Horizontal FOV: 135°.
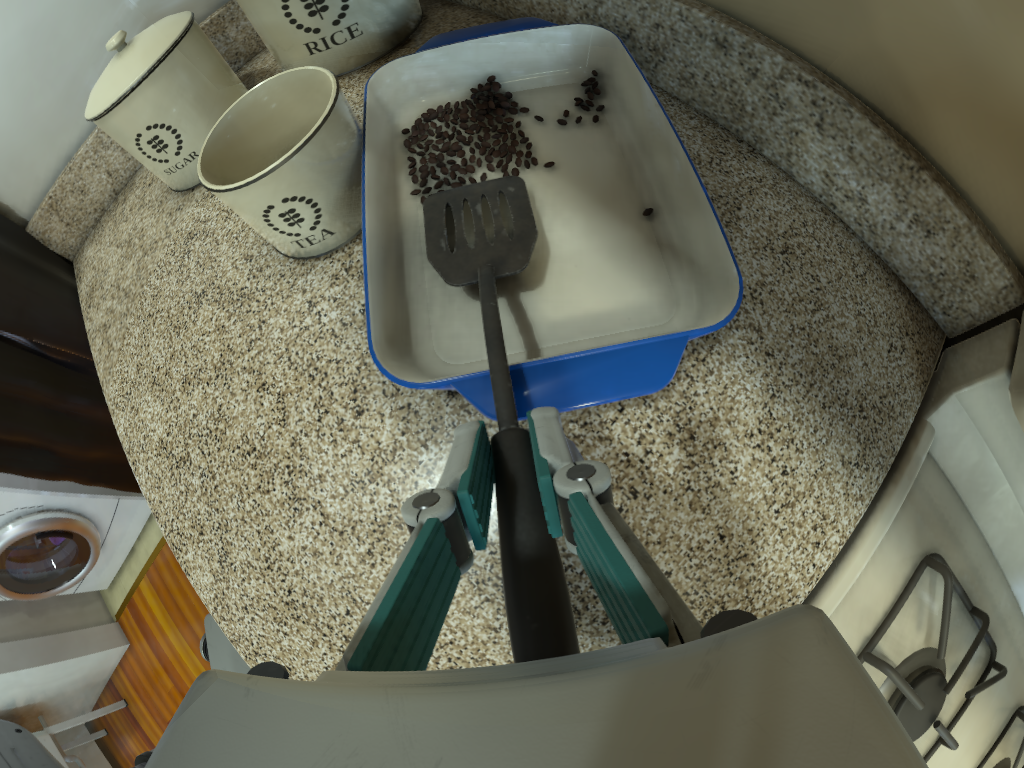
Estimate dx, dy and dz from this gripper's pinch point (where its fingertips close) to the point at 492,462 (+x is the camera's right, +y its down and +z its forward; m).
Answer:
(-0.008, 0.004, 0.015)

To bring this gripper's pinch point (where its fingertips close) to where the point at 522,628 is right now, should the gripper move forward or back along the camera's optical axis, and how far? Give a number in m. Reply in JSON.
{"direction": "back", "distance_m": 0.029}

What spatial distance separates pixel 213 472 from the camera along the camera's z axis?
29.4cm

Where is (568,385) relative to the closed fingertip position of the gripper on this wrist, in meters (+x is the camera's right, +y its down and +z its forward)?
(0.029, -0.029, 0.049)

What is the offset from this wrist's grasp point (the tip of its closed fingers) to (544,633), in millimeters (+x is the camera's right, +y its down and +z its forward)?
(12, 60, -32)

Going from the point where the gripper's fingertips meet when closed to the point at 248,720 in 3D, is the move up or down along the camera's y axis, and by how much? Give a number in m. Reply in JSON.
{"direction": "down", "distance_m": 0.016}

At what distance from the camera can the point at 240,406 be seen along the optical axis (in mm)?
303

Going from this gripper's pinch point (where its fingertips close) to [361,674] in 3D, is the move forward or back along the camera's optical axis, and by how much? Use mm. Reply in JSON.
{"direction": "back", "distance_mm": 116}

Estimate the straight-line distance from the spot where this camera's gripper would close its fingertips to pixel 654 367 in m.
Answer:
0.095

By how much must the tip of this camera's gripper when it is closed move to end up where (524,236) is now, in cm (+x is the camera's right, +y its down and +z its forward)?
(0.8, -12.3, 9.6)

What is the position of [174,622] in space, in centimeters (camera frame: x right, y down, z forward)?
(-132.7, 93.8, 116.1)

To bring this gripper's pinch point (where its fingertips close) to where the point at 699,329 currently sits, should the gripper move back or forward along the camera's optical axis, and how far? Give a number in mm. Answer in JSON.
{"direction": "forward", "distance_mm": 47}

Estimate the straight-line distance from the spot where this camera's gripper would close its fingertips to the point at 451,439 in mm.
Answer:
117

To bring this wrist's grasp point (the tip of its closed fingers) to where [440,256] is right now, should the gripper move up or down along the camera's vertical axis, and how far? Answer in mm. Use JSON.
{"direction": "up", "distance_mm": 111}

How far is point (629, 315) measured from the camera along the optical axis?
279 mm

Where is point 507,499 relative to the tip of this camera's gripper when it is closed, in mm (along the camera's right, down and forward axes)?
(-2, 16, -2)

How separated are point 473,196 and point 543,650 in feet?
0.925

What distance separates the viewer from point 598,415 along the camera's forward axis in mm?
273
